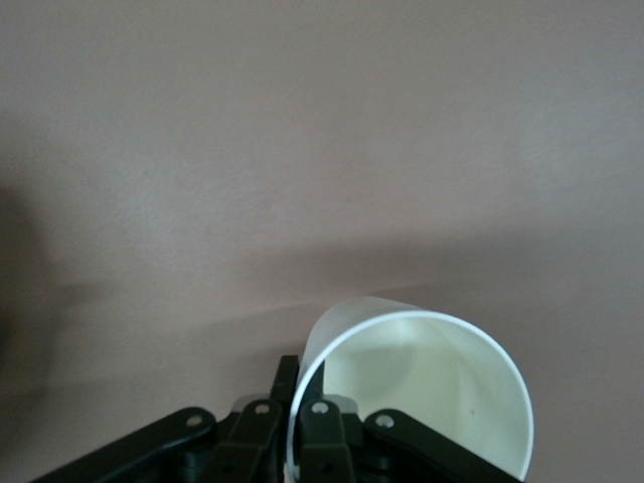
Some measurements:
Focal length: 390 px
Which object, the spot at (148, 359) or the spot at (450, 418), has more distance to the camera?
The spot at (148, 359)
Using depth, how far is the spot at (505, 246) from the spot at (90, 441)? No need to be exact. Don't use digits.
Two hundred seventy-four millimetres
What's the depth to the spot at (90, 441)? No need to be exact. Don't use digits.
Two hundred twenty-seven millimetres
How long would a straight line from the spot at (138, 224) to the spot at (148, 359) be? No need to be exact. Don't use digits.
Seventy-nine millimetres
